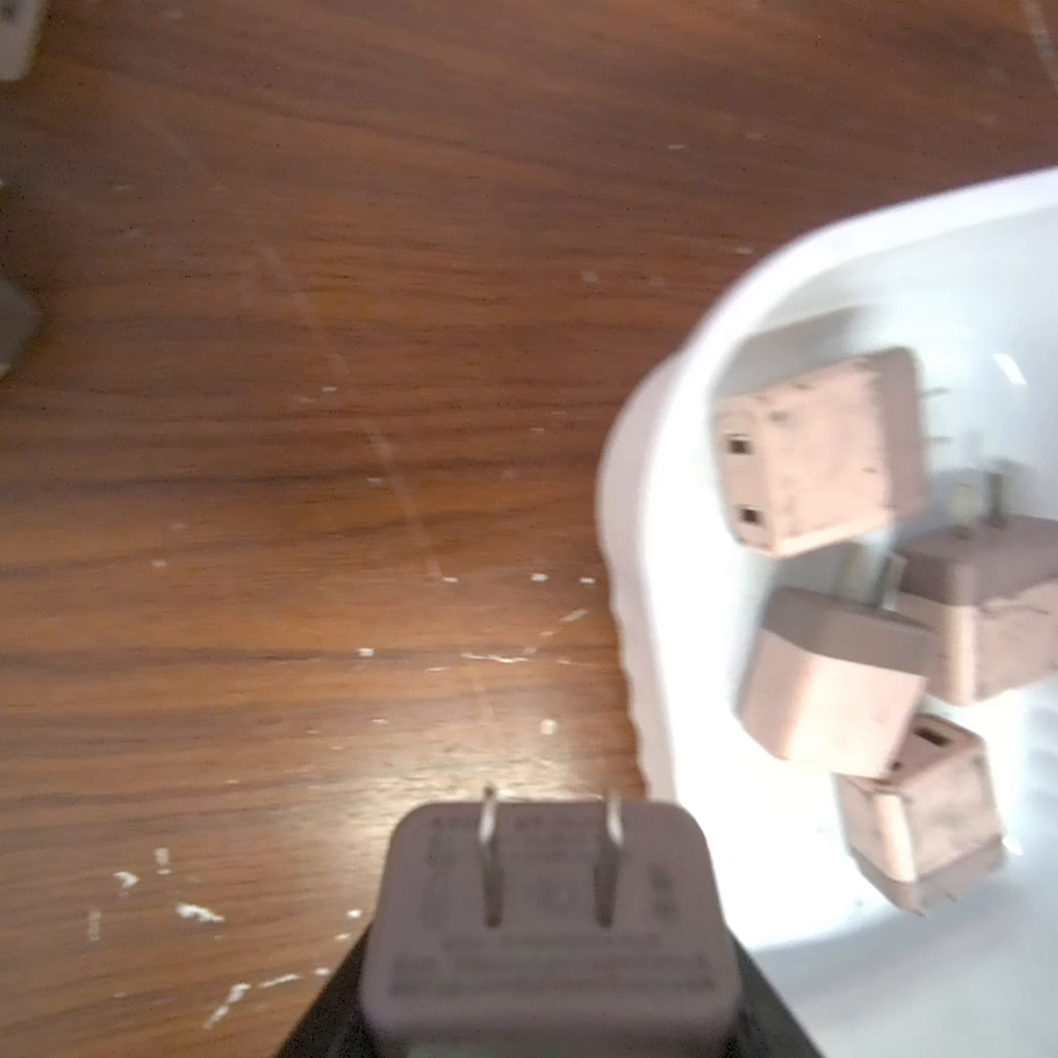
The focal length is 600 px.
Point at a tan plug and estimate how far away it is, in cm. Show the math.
Position in the image: (822, 454)
Edges: (803, 373), (847, 538)
Apparent span = √((847 − 803)² + (538 − 373)²) = 171 px
True span ≈ 4.1 cm
Depth = focal length × true span / apparent span = 600 × 4.1 / 171 = 14.4 cm
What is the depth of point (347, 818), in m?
0.17
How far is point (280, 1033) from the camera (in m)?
0.18
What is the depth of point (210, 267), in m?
0.14
